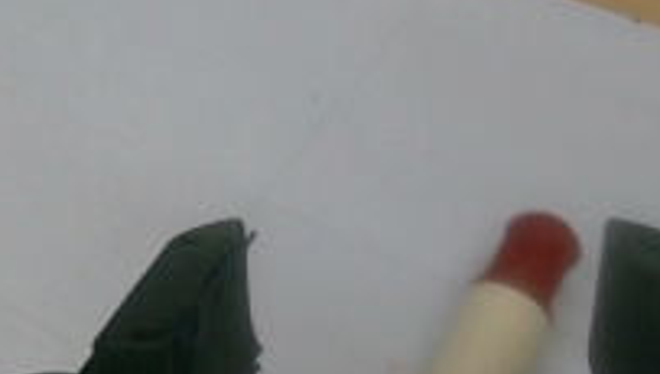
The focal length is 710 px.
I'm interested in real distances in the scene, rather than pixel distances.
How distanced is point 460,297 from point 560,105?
0.09m

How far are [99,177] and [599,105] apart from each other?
0.17 metres

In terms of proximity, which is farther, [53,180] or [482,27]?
[482,27]

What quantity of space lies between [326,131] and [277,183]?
0.092 feet

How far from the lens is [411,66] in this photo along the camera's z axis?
0.26 meters

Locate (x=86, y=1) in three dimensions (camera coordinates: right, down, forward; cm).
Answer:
(-9.5, -7.2, 29.0)

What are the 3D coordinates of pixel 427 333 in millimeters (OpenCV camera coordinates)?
(27, 40, 190)

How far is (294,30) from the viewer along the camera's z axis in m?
0.28

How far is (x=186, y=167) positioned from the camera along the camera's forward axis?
0.23m

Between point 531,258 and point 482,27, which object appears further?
point 482,27

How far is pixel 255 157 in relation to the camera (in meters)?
0.23

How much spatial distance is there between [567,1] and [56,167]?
20.5 centimetres

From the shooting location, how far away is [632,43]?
10.75 inches

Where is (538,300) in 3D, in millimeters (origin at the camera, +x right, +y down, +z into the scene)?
(52, 28, 171)

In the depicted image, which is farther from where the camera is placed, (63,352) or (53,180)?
(53,180)

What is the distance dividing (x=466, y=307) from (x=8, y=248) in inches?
5.26

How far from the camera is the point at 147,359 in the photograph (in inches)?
2.79

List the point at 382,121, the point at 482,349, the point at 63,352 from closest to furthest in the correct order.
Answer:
1. the point at 482,349
2. the point at 63,352
3. the point at 382,121

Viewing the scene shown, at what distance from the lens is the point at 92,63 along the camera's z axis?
0.27 m

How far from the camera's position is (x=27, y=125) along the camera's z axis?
0.24 m

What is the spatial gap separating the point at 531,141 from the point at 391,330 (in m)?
0.09

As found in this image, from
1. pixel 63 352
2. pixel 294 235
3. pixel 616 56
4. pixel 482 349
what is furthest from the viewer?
pixel 616 56

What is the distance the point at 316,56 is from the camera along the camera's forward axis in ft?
0.88
